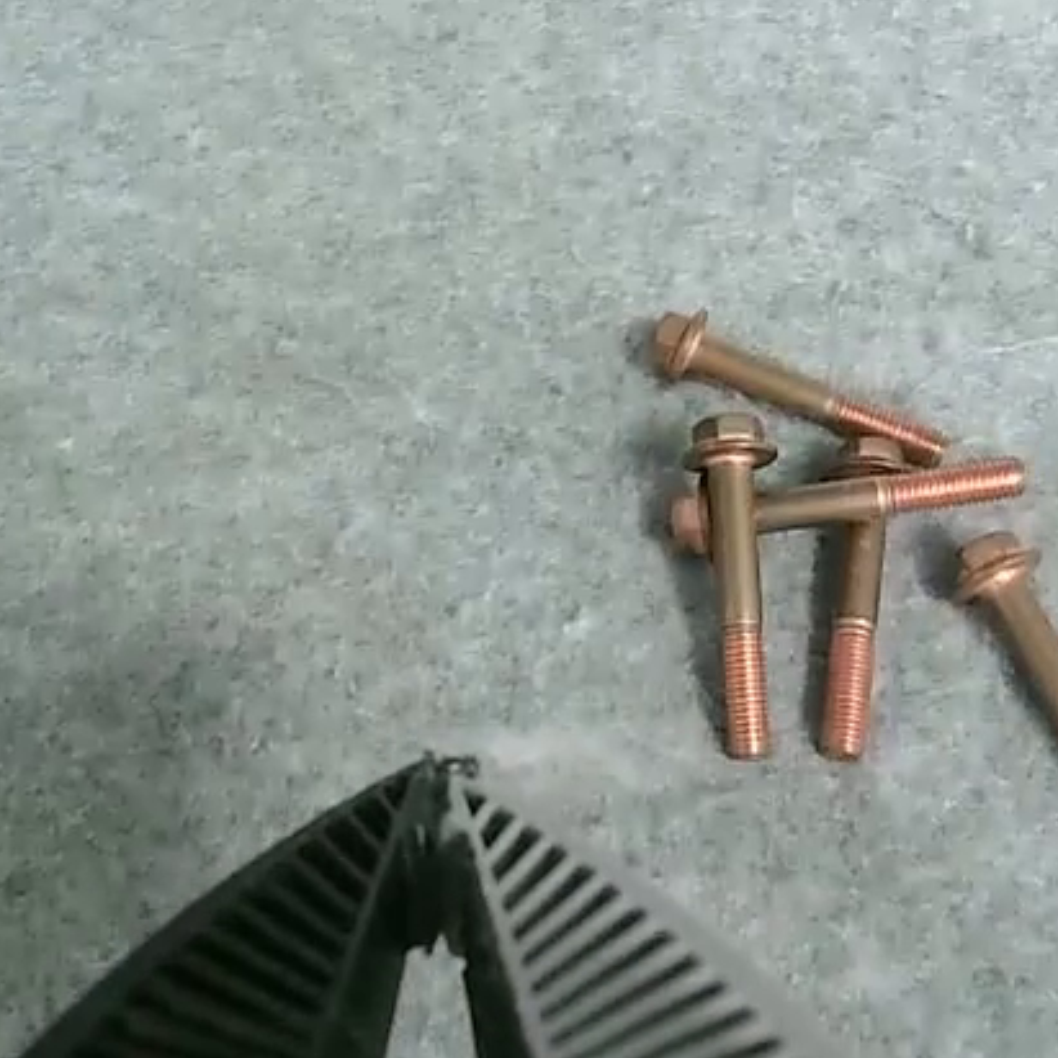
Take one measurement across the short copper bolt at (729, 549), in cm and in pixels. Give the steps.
Real span: about 7.4 cm
Edge pixels: (729, 415), (729, 755)
Span in the image = 755 - 415 = 340 px
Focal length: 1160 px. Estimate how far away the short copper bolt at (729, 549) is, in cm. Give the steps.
Distance from the camera = focal length * real span / span in the image = 1160 * 7.4 / 340 = 25.2 cm
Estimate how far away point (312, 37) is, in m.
0.367
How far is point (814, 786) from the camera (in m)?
0.245
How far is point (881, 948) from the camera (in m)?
0.230
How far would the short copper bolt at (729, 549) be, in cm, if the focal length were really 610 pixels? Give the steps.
Distance from the camera = focal length * real span / span in the image = 610 * 7.4 / 340 = 13.3 cm
